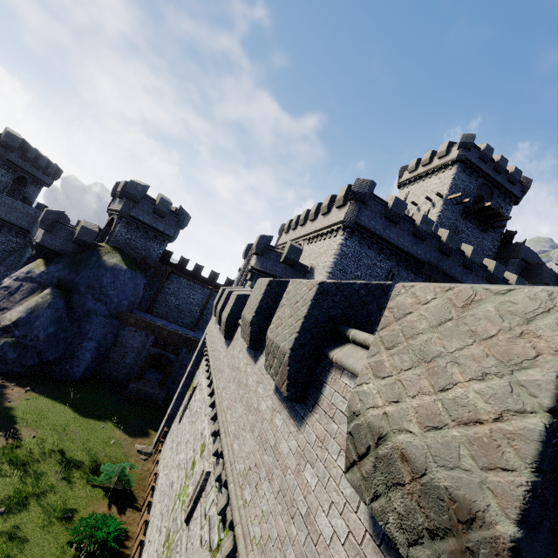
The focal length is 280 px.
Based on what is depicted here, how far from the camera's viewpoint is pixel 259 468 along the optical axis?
4430mm

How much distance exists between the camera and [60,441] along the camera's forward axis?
48.8 ft

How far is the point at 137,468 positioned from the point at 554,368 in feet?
66.3

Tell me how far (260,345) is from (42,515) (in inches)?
513

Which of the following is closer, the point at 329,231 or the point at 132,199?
the point at 329,231

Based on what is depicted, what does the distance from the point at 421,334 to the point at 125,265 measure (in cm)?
2846

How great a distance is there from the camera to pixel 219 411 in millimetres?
8117

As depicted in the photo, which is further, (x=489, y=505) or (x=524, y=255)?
(x=524, y=255)

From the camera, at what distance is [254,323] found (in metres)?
6.95

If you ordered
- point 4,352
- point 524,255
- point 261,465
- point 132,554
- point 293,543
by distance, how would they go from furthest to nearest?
point 524,255
point 4,352
point 132,554
point 261,465
point 293,543

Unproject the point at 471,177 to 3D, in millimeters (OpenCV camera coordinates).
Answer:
(22631, -11957, 32844)

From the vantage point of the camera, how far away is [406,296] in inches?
93.8

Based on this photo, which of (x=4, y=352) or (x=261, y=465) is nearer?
(x=261, y=465)

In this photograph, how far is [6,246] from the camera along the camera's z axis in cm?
3247

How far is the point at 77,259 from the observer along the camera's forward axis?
80.5ft

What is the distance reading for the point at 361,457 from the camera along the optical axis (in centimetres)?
223

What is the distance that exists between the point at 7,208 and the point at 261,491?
143 ft

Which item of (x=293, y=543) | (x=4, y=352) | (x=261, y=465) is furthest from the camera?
(x=4, y=352)

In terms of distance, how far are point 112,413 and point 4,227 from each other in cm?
2861

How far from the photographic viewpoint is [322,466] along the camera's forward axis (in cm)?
317

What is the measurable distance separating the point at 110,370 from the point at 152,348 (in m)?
3.79

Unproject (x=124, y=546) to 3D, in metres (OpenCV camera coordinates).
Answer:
(-6.47, 11.17, 11.66)

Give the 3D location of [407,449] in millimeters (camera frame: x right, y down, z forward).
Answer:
(819, 1086, 1777)
